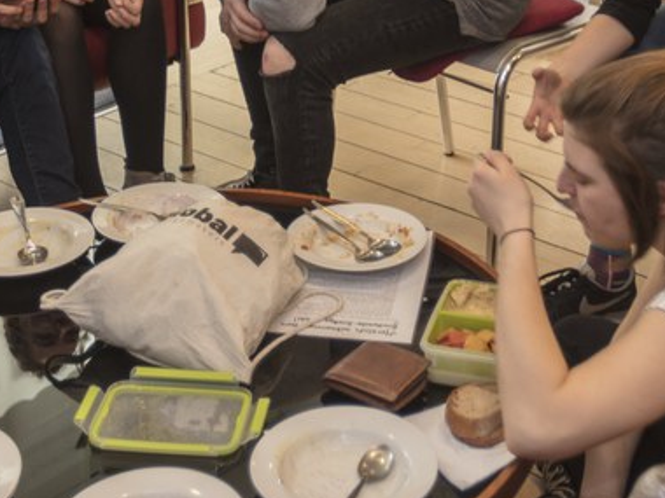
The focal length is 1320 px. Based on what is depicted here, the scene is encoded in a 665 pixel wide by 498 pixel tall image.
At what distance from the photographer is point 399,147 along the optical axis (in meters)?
3.52

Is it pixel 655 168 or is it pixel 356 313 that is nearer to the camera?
pixel 655 168

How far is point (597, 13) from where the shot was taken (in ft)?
8.77

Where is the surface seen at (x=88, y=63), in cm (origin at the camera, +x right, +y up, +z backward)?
(-54, 41, -292)

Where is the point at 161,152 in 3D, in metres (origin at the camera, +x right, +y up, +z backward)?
(-0.40, 0.23, -3.10)

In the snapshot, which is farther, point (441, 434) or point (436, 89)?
point (436, 89)

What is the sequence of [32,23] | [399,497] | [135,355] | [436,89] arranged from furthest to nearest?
[436,89], [32,23], [135,355], [399,497]

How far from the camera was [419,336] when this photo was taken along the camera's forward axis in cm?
190

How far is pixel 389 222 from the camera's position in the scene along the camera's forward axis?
215 centimetres

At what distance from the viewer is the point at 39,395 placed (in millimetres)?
1786

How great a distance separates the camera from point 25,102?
2.82 m

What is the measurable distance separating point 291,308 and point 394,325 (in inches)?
6.0

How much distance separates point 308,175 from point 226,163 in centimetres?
68

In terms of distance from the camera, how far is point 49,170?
2856 millimetres

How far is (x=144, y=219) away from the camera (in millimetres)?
2154

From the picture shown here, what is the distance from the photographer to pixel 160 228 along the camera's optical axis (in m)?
1.82

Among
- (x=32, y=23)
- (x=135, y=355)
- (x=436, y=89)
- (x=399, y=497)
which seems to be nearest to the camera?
(x=399, y=497)

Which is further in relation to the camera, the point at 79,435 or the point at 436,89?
the point at 436,89

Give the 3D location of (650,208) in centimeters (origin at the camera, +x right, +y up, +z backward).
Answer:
(39, 5, -162)

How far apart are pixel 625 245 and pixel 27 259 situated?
3.07 feet

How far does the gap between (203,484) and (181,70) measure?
1849mm

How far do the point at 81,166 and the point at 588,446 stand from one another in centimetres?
173

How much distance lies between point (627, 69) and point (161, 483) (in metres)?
0.75
